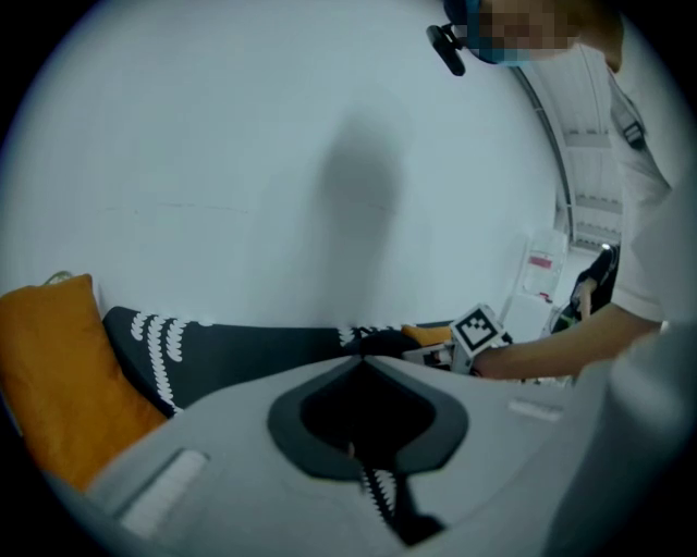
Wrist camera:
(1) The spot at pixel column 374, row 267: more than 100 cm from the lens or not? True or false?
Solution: false
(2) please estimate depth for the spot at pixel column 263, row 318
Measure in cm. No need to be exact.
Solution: 42 cm
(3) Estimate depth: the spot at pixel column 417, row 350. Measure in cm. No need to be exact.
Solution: 29 cm
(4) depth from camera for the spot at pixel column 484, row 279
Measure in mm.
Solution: 714 mm
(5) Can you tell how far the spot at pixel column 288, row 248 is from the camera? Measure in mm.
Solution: 399 mm
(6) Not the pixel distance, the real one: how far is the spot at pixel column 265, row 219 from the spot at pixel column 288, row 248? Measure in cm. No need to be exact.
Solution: 9 cm
